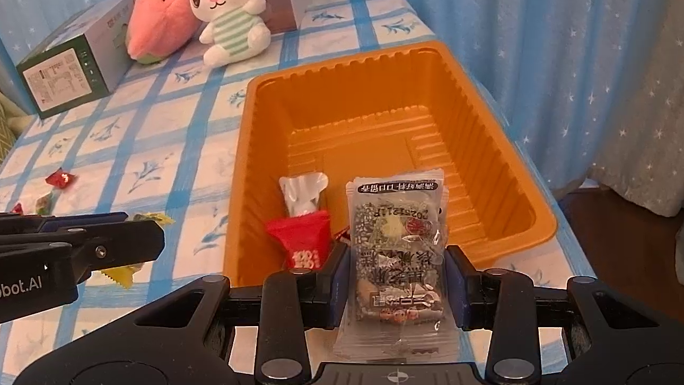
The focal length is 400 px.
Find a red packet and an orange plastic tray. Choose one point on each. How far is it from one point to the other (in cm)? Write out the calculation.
Red packet: pixel (300, 241), depth ≈ 28.1 cm
Orange plastic tray: pixel (483, 122), depth ≈ 31.5 cm
Offset across the image ≈ 16.6 cm
Depth offset = 31.5 - 28.1 = 3.4 cm
Distance = √(offset across the image² + depth offset²) = √(16.6² + 3.4²) = 16.9 cm
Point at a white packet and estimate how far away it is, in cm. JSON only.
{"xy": [303, 193], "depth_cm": 33.1}
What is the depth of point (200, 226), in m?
0.346
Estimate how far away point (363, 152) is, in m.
0.399
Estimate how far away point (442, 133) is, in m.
0.403
